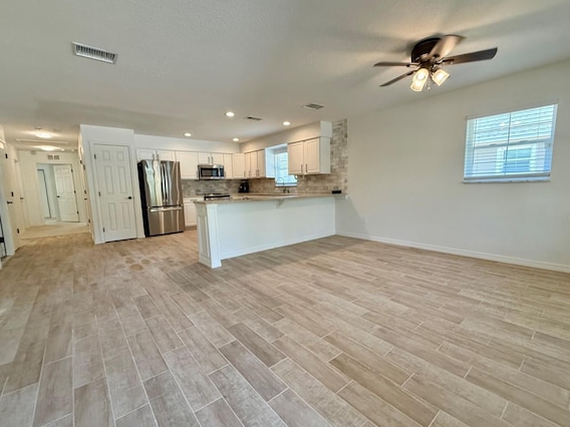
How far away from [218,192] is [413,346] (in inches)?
281

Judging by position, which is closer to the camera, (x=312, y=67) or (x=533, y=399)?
(x=533, y=399)

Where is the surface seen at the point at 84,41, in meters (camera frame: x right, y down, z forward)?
(-1.85, -1.59, 2.32)

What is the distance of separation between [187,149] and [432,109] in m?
6.01

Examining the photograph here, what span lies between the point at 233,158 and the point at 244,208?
4.21 meters

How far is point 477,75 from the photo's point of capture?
332 centimetres

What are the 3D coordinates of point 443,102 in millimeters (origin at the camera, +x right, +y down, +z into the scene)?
(2525, -1765, 3984)

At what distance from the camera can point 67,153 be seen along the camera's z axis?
335 inches

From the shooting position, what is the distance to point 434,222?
4255mm

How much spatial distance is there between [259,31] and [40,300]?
3.58 meters

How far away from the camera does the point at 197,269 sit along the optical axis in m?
3.59

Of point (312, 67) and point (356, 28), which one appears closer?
point (356, 28)

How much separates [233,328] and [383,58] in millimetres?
3189

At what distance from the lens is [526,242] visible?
337 cm

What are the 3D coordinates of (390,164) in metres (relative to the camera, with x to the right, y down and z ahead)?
(2.02, -0.92, 4.73)

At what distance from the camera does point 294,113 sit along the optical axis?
4812 millimetres

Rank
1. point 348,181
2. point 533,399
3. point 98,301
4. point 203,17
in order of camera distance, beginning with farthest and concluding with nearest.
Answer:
1. point 348,181
2. point 98,301
3. point 203,17
4. point 533,399

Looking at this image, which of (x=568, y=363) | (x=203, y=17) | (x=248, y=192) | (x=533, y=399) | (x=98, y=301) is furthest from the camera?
(x=248, y=192)

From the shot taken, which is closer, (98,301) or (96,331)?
(96,331)

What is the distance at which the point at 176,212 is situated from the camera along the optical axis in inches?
252

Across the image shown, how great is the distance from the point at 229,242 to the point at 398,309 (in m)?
2.71

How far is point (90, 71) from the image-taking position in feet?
9.50

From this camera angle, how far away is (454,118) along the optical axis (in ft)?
12.8
